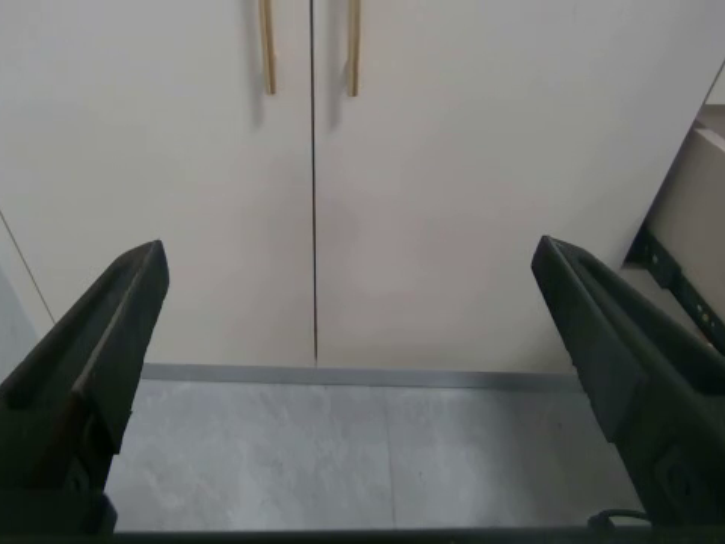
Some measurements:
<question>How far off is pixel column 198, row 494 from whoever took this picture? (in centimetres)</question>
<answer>I'd estimate 77.1 centimetres.</answer>
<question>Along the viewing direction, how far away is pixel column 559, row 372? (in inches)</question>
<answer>The camera is 33.4 inches from pixel column 559, row 372.</answer>
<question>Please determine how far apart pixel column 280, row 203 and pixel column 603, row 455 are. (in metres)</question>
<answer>Somewhere around 0.693 metres.</answer>
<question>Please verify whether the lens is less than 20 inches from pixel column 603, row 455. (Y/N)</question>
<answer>N</answer>
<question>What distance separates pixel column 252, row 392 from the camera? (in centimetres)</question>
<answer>91.9 centimetres from the camera.</answer>
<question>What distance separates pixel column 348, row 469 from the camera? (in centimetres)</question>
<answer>82.6 centimetres from the camera.</answer>
